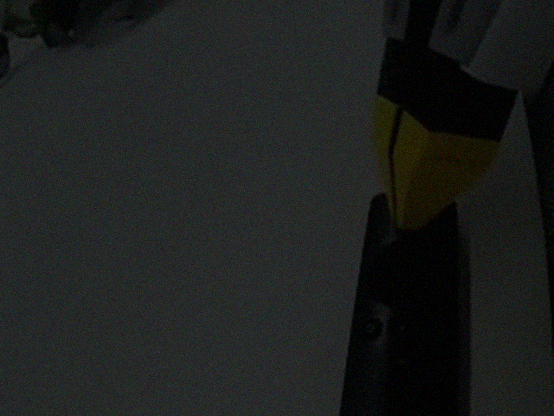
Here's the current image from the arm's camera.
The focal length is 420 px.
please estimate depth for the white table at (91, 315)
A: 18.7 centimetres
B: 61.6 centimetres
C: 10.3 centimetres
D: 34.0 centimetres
A

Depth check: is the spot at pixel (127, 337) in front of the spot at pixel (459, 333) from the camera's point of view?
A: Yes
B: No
B

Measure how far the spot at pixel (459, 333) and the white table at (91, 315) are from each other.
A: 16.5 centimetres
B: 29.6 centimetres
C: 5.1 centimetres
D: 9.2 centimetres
A

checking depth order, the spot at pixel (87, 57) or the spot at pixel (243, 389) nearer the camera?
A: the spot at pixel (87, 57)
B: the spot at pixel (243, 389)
B

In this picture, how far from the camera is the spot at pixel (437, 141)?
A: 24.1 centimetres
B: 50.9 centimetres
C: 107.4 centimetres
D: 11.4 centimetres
D

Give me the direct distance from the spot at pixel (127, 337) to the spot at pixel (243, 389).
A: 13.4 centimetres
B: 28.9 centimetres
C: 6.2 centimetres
C

